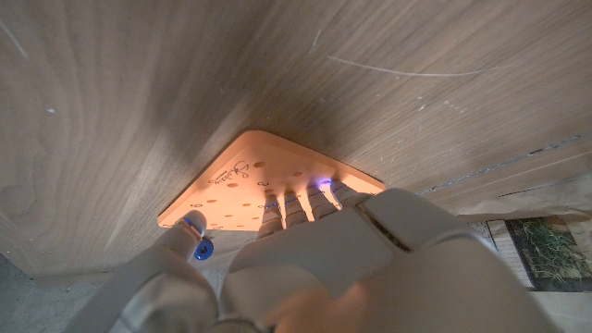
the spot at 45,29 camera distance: 0.058 m
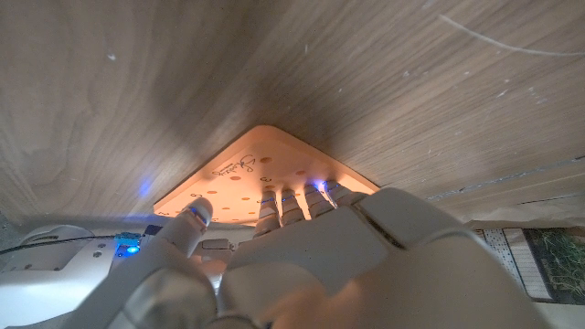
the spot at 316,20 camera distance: 0.082 m
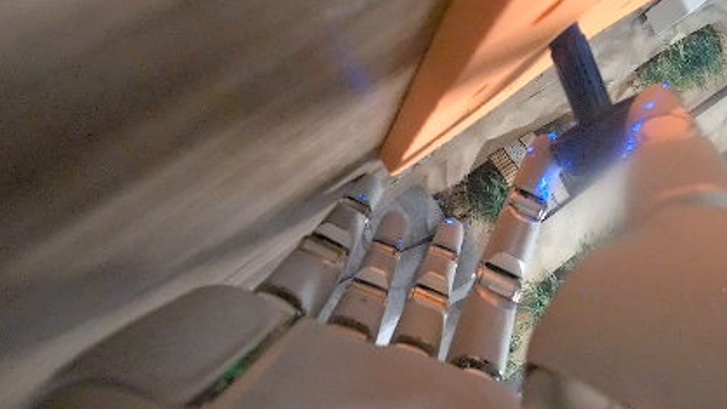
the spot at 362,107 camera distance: 0.103 m
